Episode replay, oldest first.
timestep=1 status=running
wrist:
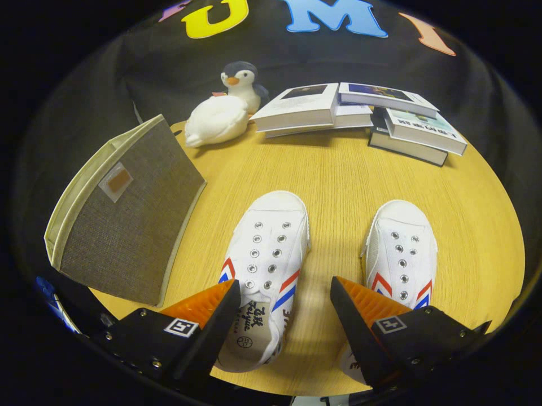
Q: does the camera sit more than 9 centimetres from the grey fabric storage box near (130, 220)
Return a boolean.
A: True
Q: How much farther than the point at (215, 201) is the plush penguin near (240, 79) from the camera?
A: Roughly 6.7 centimetres.
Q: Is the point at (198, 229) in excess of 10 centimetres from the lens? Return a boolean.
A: True
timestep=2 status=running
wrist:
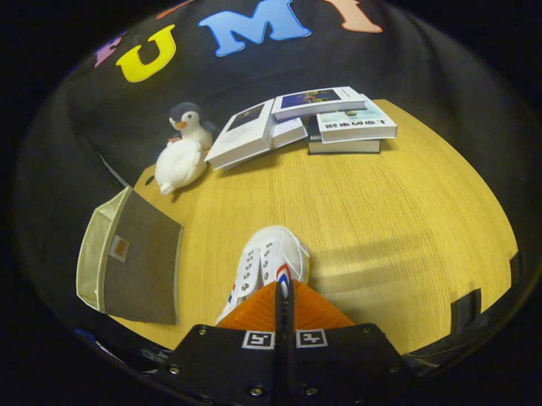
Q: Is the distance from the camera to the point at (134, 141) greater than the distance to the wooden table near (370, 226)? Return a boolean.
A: True
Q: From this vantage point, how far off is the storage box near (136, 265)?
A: Roughly 22.7 centimetres.
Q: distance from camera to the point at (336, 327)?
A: Roughly 7.1 centimetres.
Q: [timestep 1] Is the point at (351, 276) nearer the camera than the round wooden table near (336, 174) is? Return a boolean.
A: True
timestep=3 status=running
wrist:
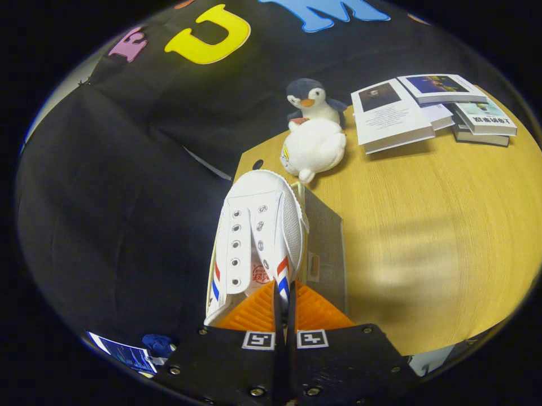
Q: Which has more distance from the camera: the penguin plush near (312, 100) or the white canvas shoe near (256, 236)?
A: The penguin plush.
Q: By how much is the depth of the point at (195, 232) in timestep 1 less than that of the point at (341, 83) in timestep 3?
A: 22.9 centimetres.
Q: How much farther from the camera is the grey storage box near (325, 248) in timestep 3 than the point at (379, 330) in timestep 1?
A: 20.3 centimetres.
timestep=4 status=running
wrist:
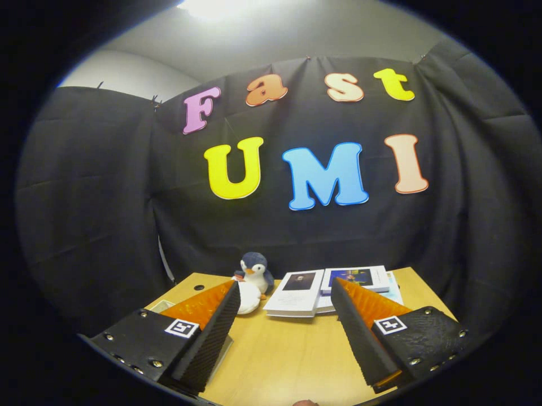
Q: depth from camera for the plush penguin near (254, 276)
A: Roughly 66.7 centimetres.
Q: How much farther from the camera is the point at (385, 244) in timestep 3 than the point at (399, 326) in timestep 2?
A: 14.2 centimetres.
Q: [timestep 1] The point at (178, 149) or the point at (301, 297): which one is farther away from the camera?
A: The point at (178, 149).
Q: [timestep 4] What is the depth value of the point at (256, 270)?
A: Roughly 66.1 centimetres.
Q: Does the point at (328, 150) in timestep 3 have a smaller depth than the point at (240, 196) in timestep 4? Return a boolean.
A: True
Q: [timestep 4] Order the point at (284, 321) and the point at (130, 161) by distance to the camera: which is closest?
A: The point at (284, 321).
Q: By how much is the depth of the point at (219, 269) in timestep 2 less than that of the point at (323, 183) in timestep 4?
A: 48.3 centimetres.
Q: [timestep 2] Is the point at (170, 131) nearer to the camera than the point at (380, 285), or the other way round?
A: The point at (380, 285).
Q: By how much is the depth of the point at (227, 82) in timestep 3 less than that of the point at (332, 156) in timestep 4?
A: 19.0 centimetres.
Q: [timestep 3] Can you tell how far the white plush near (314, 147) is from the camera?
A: Roughly 40.3 centimetres.
